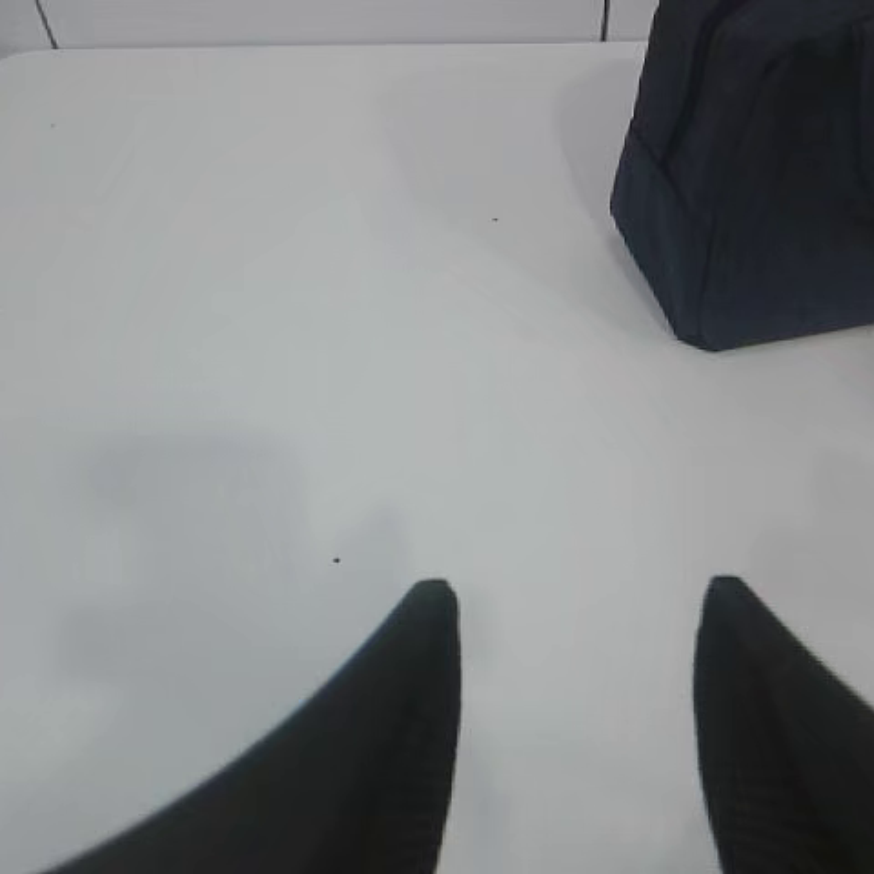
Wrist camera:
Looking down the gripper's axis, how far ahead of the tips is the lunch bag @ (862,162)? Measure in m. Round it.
0.27m.
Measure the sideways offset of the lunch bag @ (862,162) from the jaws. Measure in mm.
118mm to the right.
